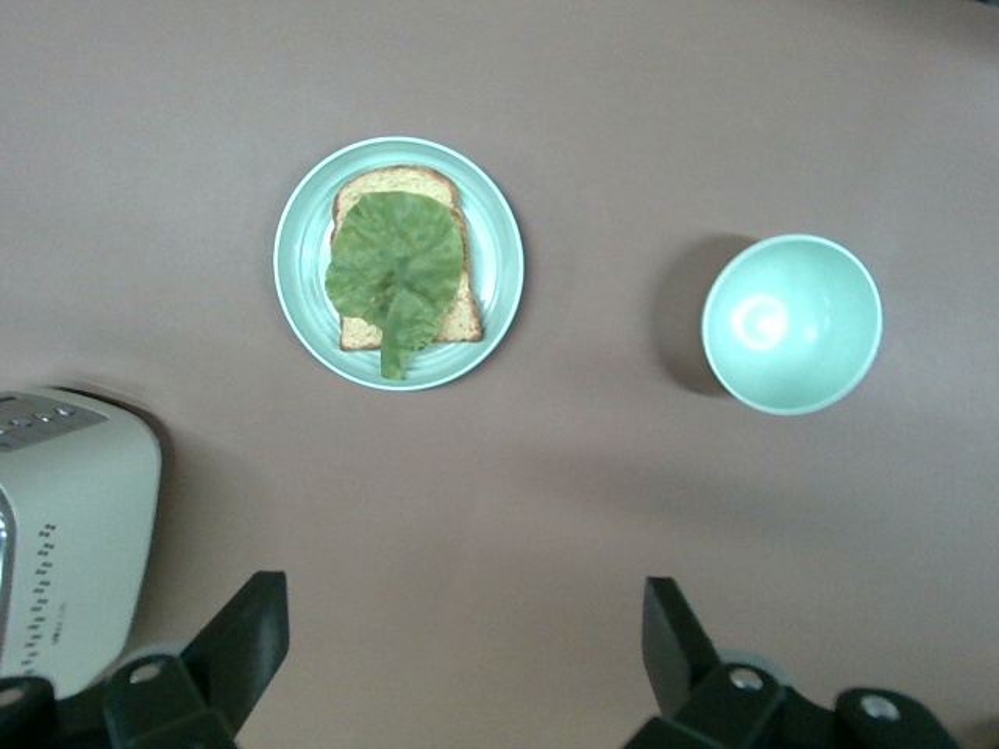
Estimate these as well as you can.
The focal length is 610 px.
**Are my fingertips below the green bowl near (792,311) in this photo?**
Yes.

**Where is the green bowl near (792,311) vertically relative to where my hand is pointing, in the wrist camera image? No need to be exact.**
Nudge it 90 millimeters up.

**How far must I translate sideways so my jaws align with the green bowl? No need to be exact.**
About 245 millimeters right, I think.

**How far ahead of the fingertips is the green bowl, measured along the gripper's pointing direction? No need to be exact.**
I'd say 337 millimeters.

